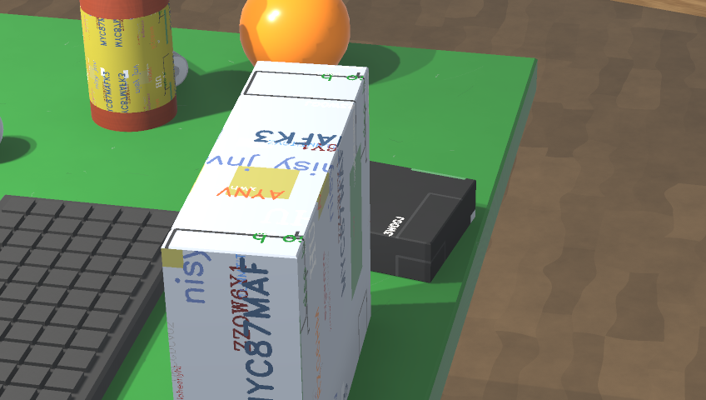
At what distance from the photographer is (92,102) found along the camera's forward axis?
1157 mm

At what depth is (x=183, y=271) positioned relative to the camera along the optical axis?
713 mm

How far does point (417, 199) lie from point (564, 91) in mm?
2201

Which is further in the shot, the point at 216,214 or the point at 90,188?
the point at 90,188

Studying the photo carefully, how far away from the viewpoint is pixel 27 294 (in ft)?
3.079

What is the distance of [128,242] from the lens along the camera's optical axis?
0.987 metres

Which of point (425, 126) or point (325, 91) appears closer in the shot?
point (325, 91)

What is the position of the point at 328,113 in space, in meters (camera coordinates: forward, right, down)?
(0.818, -0.012, -0.043)

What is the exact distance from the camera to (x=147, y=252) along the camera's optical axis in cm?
97.8

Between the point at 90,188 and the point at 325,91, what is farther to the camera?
the point at 90,188

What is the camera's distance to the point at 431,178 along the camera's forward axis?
1.029 m

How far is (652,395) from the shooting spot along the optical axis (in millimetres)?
2310

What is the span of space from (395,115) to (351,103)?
13.50 inches

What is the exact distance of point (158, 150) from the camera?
1.127 m

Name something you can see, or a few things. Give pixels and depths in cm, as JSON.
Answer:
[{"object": "box", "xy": [275, 243], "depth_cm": 70.9}]

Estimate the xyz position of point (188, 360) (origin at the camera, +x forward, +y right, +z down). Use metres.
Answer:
(0.737, -0.074, 0.072)

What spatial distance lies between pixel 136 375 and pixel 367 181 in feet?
0.543

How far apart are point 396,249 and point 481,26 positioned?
2.514 meters
